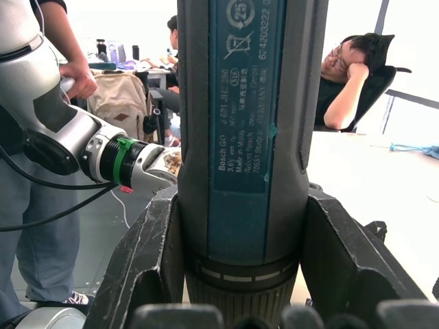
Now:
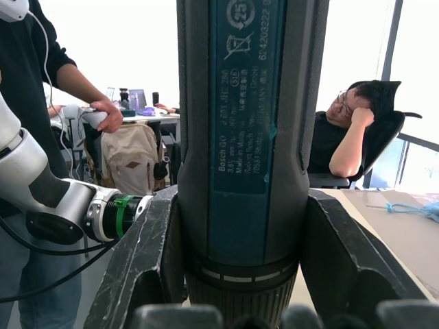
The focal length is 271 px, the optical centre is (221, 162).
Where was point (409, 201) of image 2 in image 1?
[406, 144]
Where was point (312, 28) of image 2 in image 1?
on the gripper
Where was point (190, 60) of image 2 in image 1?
on the gripper
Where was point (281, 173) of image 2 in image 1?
on the gripper
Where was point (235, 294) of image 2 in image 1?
on the gripper
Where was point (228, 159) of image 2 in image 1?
moved
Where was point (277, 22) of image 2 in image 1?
on the gripper
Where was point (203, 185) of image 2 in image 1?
on the gripper
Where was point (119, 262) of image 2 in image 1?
on the gripper
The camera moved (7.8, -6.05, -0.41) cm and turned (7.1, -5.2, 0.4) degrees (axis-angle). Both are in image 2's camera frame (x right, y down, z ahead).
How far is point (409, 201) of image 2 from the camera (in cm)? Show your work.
In image 1: (406, 144)
Lens distortion: small
Corrected for the turn = (406, 144) rotated by (-7.1, 5.2, -0.4) degrees = (444, 176)
Parallax in x = 444 - 409 = 35 px
Pixels from centre = 444 - 221 = 223 px
Depth = (focal length * move right - pixels from centre * move ahead) / parallax = (271 * 7.8 - 223 * (-0.41)) / 35 = (2113.8 - (-91.43)) / 35 = 2205.23 / 35 = 63.0 cm
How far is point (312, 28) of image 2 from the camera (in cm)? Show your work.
In image 1: it moves with the camera, so can't triangulate
Depth by eye ~ 5.9 cm
